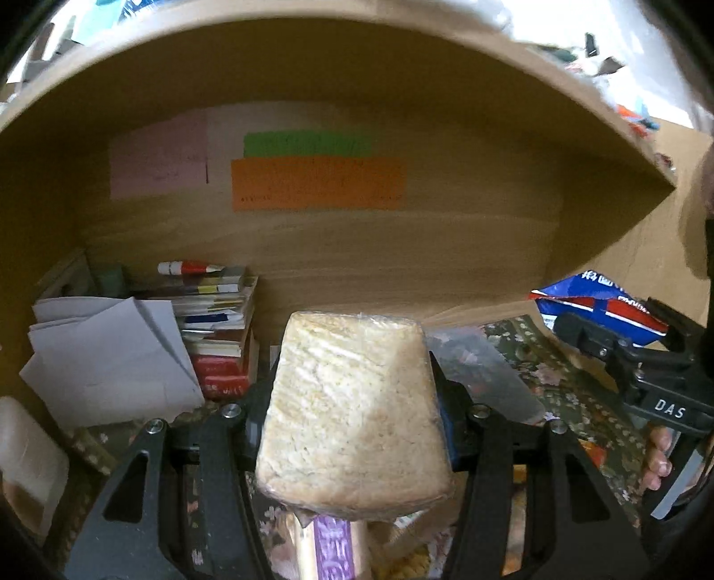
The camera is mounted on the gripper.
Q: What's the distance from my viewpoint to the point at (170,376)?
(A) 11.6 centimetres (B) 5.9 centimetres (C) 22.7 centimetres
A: (C) 22.7 centimetres
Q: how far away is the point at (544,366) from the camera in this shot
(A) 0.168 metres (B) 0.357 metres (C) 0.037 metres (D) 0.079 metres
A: (B) 0.357 metres
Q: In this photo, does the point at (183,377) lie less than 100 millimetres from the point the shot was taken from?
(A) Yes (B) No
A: (B) No
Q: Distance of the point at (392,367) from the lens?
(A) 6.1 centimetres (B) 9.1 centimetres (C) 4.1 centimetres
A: (B) 9.1 centimetres
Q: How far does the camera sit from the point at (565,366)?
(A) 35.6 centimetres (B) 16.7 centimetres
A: (A) 35.6 centimetres
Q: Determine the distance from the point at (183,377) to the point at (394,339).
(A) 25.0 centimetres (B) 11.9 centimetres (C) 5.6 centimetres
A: (A) 25.0 centimetres
